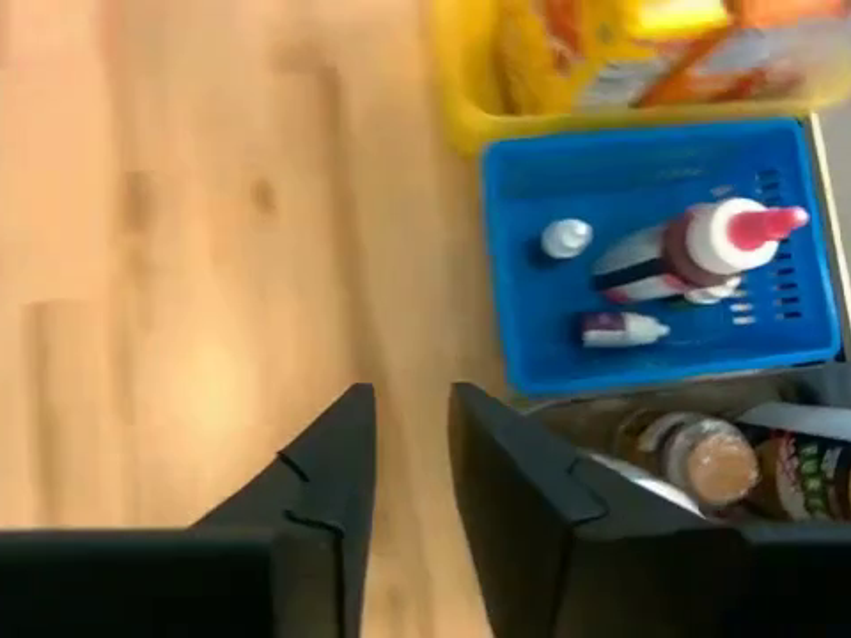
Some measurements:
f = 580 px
how wide is the pink-capped bottle, more than 1.6 centimetres? (Y/N) Y.
Is the blue tray small enough across to fit a 30 centimetres opening? (Y/N) Y.
depth of the blue tray
Answer in centimeters. About 29.7 centimetres.
Seen from the camera, which is farther off, the small white-tipped vial at (568,236) or the pink-capped bottle? The small white-tipped vial.
